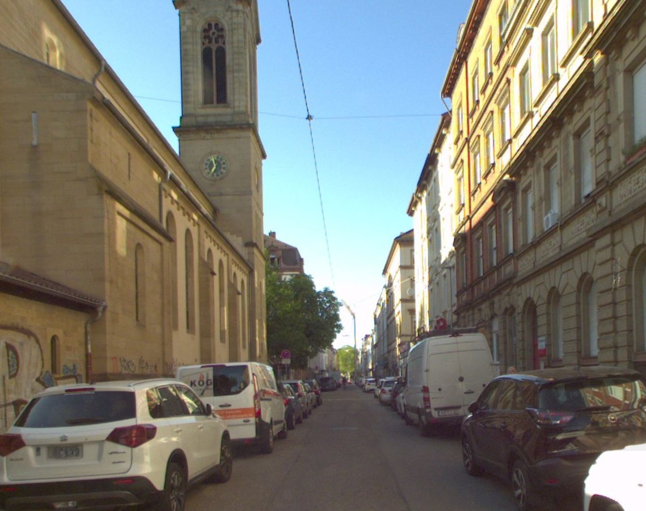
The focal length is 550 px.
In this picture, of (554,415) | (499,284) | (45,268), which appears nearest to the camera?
(554,415)

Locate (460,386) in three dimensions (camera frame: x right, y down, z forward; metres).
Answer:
(3.49, 3.25, 13.45)

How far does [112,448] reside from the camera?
520cm

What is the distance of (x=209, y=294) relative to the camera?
25.2 meters

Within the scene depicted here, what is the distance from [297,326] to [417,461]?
34948mm

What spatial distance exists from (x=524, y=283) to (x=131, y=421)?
15248 millimetres

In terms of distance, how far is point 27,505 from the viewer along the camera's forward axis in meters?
5.11

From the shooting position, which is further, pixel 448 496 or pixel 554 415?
pixel 448 496

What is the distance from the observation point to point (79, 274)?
1445cm

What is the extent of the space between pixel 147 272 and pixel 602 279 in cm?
1294

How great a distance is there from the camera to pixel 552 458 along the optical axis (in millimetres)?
5264

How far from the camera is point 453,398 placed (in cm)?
1340

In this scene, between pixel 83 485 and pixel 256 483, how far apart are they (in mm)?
3197

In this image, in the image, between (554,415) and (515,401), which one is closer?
(554,415)

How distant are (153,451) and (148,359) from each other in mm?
12464

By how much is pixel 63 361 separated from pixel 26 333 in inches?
61.8

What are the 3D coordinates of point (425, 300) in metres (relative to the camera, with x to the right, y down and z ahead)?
(7.61, 3.33, 40.96)

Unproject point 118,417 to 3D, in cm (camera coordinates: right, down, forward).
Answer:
(-207, 160, 541)

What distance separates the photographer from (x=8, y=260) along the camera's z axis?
1459cm

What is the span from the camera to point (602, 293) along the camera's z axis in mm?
12106

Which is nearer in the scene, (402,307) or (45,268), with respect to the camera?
(45,268)

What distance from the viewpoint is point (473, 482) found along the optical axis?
7.33 m

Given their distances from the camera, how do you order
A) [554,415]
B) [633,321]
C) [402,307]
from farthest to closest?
1. [402,307]
2. [633,321]
3. [554,415]
